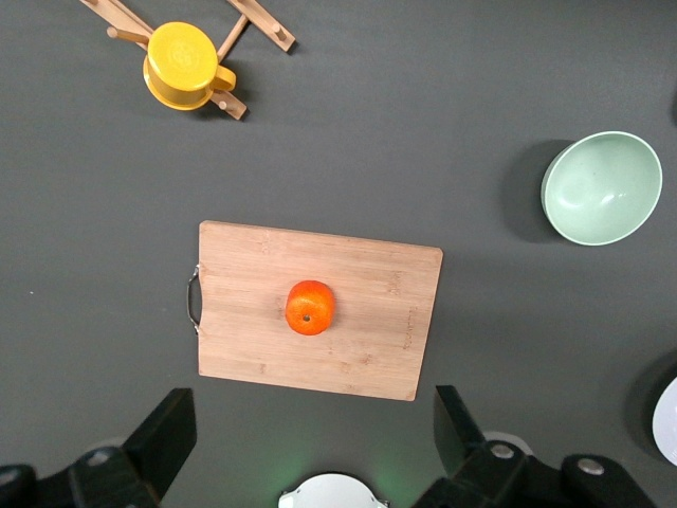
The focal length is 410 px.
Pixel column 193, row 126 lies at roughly 52.7 centimeters from the camera.
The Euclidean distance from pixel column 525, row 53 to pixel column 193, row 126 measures 42.1 centimeters.
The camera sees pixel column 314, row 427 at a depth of 65.1 centimeters.
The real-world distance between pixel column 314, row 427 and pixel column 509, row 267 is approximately 38.5 centimeters.
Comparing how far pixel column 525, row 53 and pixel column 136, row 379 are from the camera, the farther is pixel column 136, row 379.
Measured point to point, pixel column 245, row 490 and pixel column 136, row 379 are 26.5 centimeters apart.
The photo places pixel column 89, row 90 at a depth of 51.8 centimeters.
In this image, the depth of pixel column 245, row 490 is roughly 69.4 centimeters.
